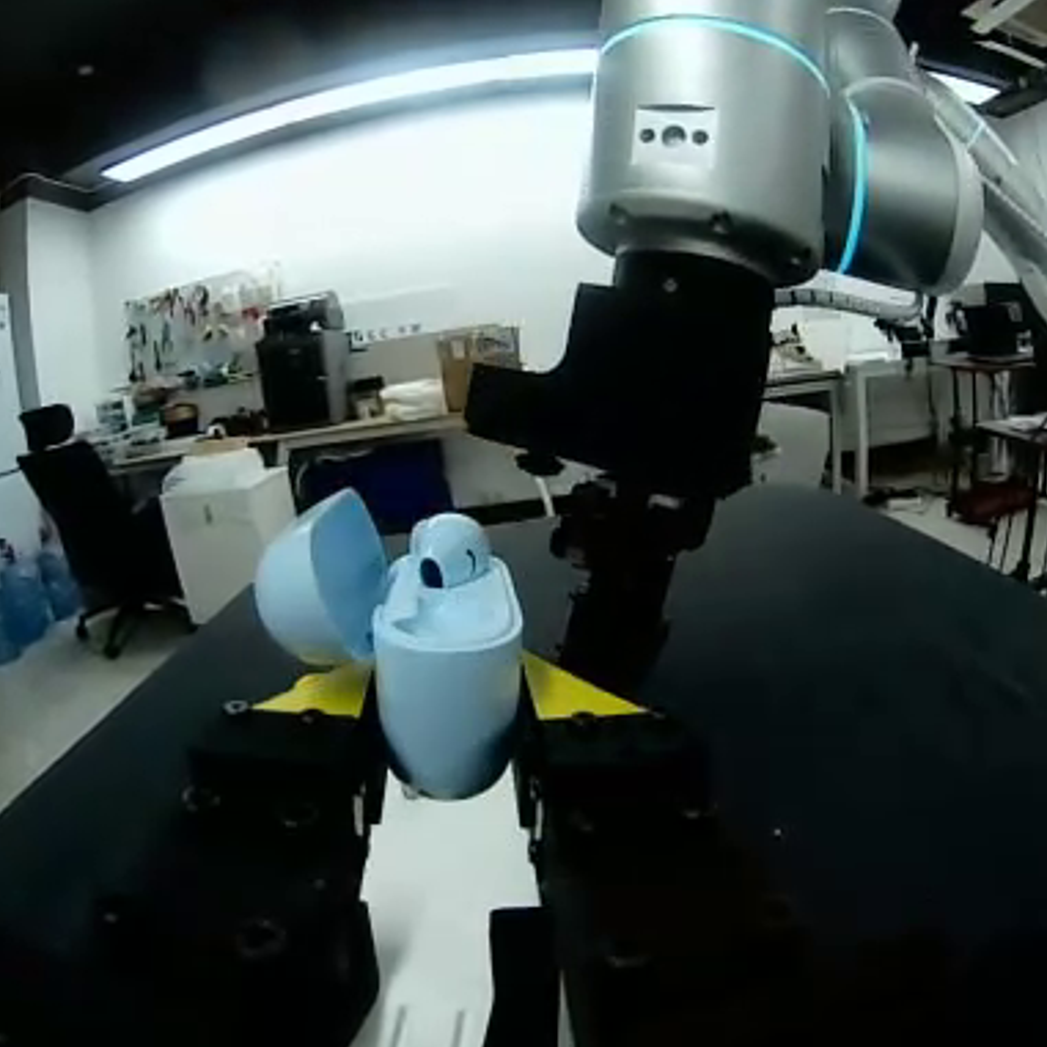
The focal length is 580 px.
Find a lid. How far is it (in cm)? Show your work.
Location: (322, 570)
Opposite edges: (294, 524), (361, 657)
Apparent span = √((361 − 294)² + (657 − 524)²) = 149 px
Physical span ≈ 2.7 cm
Distance from the camera = focal length × physical span ÷ apparent span = 580 × 2.7 ÷ 149 = 10.5 cm
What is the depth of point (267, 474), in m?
2.31
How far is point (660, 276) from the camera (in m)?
0.18
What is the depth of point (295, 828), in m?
0.06
